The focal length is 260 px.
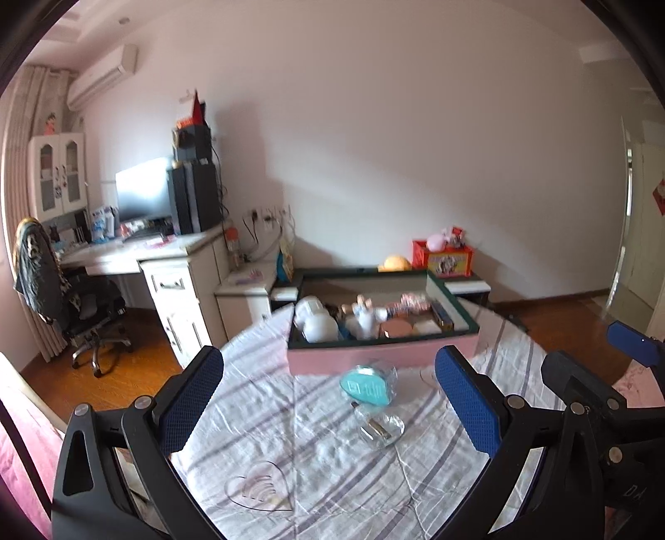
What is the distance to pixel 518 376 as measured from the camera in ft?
0.882

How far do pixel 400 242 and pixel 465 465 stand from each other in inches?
54.24

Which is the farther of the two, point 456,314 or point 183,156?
point 183,156

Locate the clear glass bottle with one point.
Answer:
(380, 428)

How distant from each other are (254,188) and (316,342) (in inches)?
49.97

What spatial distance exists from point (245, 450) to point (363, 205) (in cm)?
134.5

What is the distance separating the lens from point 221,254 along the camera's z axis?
1288 mm

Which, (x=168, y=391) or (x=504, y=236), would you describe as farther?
(x=504, y=236)

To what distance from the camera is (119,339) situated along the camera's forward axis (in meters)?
1.319

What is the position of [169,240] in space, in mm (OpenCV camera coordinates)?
(-789, -167, 1107)

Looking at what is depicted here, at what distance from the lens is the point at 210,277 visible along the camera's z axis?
3.862 feet

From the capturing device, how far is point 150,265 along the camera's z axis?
0.981 meters

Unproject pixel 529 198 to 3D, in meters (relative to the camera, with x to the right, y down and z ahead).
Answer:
(1.414, -0.524, 1.314)

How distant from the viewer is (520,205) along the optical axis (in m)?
1.336

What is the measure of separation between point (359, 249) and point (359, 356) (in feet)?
3.951

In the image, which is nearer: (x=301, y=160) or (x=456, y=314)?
(x=456, y=314)

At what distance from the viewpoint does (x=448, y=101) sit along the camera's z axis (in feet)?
3.759

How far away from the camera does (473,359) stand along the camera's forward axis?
0.327 meters

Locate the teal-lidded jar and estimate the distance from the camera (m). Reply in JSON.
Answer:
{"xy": [368, 384], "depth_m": 0.275}
